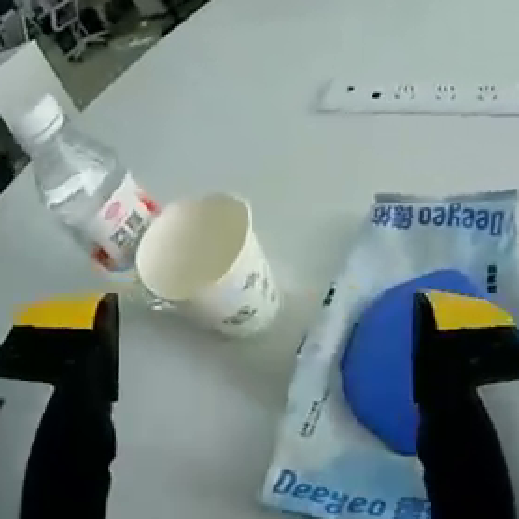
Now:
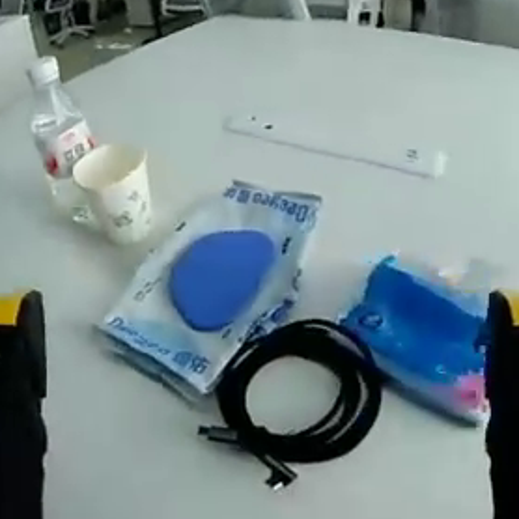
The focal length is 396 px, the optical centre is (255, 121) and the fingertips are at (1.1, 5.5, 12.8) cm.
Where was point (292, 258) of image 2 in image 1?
[511, 299]
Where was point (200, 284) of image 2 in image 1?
[392, 381]
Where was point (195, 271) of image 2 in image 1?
[377, 363]
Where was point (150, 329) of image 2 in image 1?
[342, 475]
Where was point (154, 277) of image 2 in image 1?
[319, 391]
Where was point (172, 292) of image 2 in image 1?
[353, 403]
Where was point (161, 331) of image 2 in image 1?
[360, 472]
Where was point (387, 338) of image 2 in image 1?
out of view
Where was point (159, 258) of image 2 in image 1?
[316, 358]
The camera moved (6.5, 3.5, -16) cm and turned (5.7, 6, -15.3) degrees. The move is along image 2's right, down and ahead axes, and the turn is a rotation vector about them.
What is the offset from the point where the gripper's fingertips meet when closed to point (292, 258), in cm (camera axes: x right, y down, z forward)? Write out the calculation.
In image 1: (511, 299)
Lens distortion: too large to triangulate
Estimated depth: about 34.8 cm
Right of the camera: about 3.4 cm
Down from the camera: about 12.7 cm
From the fingertips = (right, down, depth) - fingertips = (3.4, 12.7, 34.8) - (1.1, 5.5, 12.8) = (2.3, 7.2, 22.0) cm
Between the fingers? no
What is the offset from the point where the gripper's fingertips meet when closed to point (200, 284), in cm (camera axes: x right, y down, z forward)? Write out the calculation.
In image 1: (392, 381)
Lens distortion: too large to triangulate
Estimated depth: about 32.5 cm
Right of the camera: about -4.8 cm
Down from the camera: about 14.4 cm
From the fingertips = (right, down, depth) - fingertips = (-4.8, 14.4, 32.5) - (1.1, 5.5, 12.8) = (-5.9, 8.9, 19.7) cm
Between the fingers? no
